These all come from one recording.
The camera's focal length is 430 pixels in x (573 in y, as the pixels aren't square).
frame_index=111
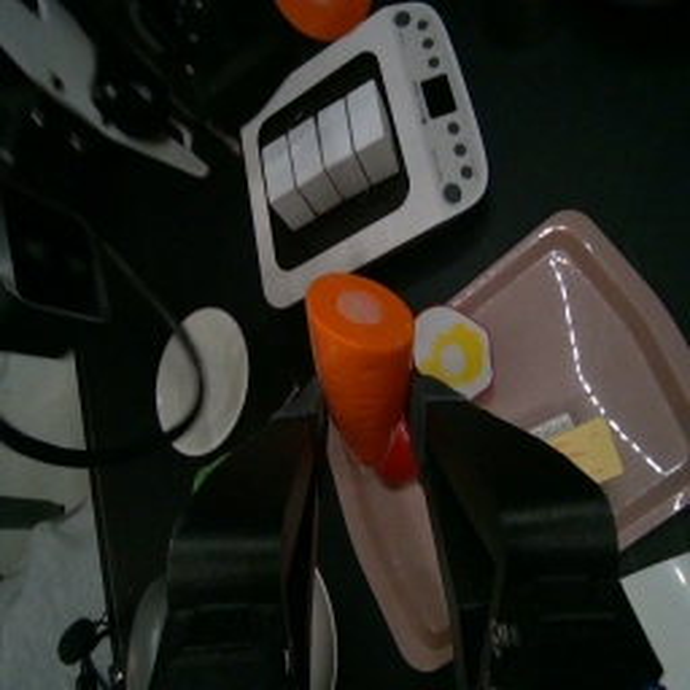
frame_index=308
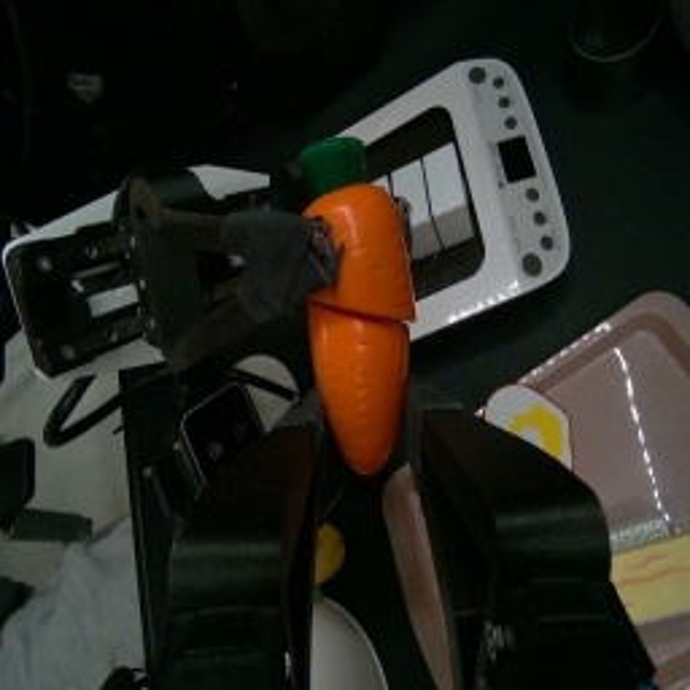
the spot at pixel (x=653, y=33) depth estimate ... 274 mm.
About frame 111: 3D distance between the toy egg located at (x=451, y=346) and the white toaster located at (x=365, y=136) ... 118 mm.
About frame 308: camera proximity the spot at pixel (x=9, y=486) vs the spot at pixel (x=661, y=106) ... The spot at pixel (x=661, y=106).
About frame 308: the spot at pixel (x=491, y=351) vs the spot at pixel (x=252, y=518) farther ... The spot at pixel (x=491, y=351).
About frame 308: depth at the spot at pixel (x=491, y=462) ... 86 mm.
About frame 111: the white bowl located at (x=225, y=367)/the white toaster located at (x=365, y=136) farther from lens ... The white bowl.
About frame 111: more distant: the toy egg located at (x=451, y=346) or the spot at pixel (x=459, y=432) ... The toy egg located at (x=451, y=346).
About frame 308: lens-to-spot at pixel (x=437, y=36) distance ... 388 mm.
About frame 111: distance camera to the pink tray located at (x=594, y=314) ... 267 mm.
